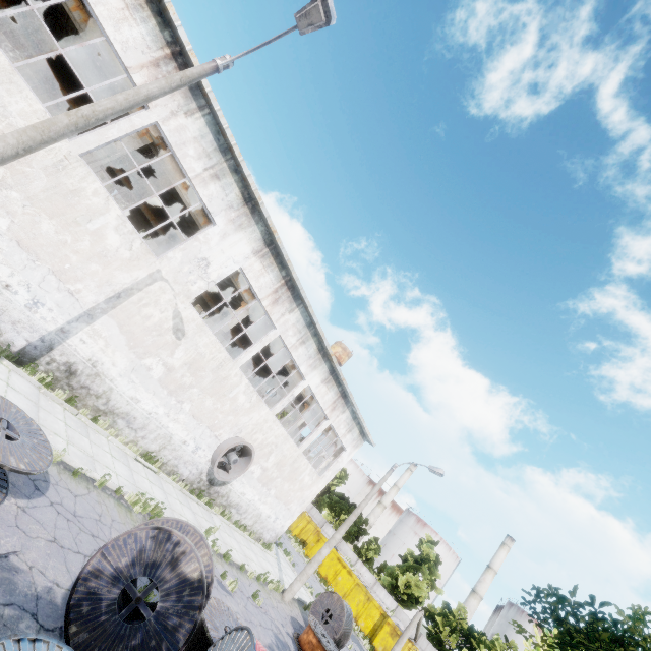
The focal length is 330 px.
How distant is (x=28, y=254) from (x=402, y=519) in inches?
2986

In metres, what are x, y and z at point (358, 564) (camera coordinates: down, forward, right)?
(27.34, 37.31, 3.79)

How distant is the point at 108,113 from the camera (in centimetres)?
652

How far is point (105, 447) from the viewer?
11.5 meters

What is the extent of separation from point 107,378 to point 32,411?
3.09 m

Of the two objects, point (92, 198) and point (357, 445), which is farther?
point (357, 445)

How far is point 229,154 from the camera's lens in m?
12.4

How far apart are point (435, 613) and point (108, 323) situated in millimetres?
42720

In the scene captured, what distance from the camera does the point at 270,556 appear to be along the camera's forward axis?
20406 mm

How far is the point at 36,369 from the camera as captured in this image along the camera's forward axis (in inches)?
422

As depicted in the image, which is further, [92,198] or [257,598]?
[257,598]

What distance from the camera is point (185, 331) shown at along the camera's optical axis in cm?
1347

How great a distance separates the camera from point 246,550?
16953 mm

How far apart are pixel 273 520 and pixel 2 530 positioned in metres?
17.9

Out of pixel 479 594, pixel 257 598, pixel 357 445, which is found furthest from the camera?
pixel 479 594

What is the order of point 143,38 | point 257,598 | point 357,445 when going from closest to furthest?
point 143,38
point 257,598
point 357,445

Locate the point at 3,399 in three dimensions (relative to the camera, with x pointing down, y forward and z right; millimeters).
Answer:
(1484, 6551, -6479)

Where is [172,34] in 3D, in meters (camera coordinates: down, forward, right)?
(-9.18, 10.26, -4.82)

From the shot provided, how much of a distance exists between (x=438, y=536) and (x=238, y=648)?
70.9 meters

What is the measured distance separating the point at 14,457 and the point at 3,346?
6.61m

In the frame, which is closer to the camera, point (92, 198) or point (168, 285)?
point (92, 198)

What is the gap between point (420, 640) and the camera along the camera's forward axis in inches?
1221

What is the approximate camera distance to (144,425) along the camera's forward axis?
44.7 ft
